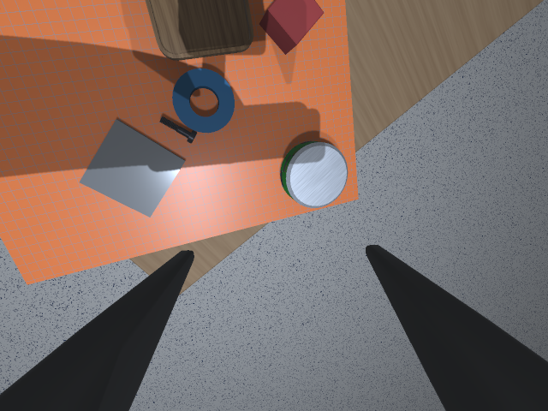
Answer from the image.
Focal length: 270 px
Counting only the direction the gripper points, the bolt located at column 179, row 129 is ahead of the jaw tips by 19.5cm.
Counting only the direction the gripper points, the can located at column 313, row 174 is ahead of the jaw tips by 20.9cm.
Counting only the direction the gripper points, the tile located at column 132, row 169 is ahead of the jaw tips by 18.3cm.
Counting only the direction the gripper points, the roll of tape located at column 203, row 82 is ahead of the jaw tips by 19.9cm.
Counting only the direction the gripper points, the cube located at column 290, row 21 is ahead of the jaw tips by 20.2cm.
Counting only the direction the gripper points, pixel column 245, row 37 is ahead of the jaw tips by 23.0cm.
